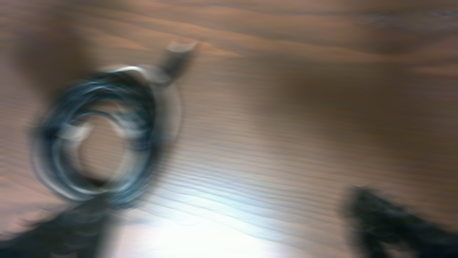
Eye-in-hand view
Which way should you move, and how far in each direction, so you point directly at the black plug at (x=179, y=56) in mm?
left by 49mm, up by 40mm

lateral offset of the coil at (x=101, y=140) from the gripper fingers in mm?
left by 140mm

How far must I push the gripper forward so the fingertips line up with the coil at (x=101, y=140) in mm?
approx. 154mm

